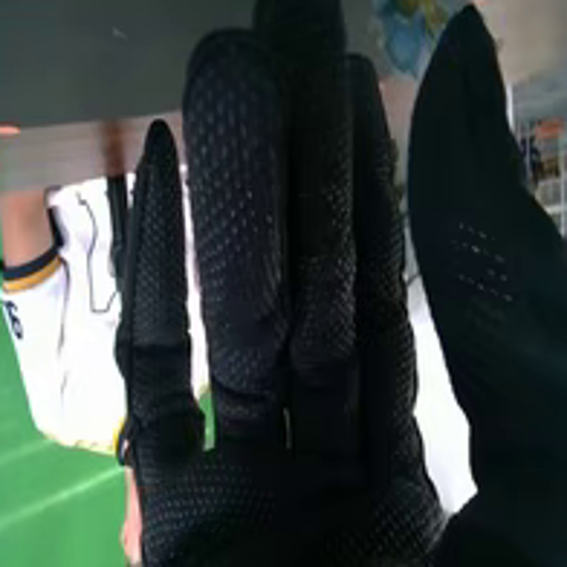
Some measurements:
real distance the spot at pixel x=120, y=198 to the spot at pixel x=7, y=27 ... 0.209 meters
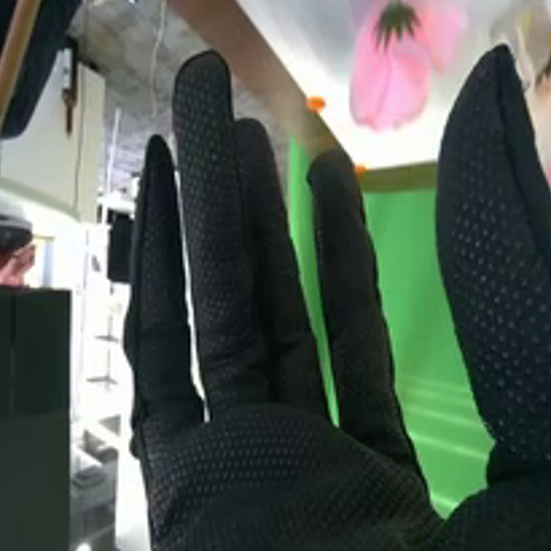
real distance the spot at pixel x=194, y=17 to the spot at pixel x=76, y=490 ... 3.213 meters
